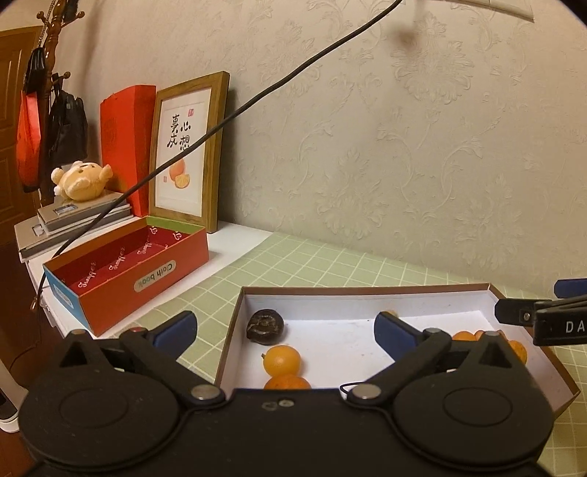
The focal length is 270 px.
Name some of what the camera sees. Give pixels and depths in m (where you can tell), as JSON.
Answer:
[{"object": "red folder", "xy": [127, 147], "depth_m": 0.607}, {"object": "dark wrinkled fruit", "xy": [265, 326], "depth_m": 0.272}, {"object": "open red box", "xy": [128, 272], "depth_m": 0.297}, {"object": "black cable", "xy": [257, 99]}, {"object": "plush toy", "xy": [83, 180], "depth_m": 0.565}, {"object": "shallow white box", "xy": [352, 294], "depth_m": 0.298}]

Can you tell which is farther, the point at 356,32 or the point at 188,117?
the point at 188,117

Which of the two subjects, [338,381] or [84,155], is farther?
[84,155]

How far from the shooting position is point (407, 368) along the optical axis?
70 millimetres

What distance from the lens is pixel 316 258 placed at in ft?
1.467

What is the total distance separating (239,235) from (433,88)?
45.4 cm

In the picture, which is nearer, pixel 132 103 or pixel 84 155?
pixel 132 103

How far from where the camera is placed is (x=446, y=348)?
0.080 meters

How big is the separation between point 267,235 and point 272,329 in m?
0.295

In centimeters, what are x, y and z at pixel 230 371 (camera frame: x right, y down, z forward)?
(-4.9, 10.5, 21.5)

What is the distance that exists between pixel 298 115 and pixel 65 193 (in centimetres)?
67.8

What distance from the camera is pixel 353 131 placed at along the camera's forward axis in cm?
43.3

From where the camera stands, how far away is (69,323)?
27.1 cm

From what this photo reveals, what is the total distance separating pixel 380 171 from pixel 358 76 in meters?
0.172

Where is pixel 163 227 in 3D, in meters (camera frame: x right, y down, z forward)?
(-0.234, -0.039, 0.474)

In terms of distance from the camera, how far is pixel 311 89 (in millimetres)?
438

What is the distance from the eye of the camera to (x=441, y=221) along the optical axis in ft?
1.345

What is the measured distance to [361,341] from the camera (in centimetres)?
27.6
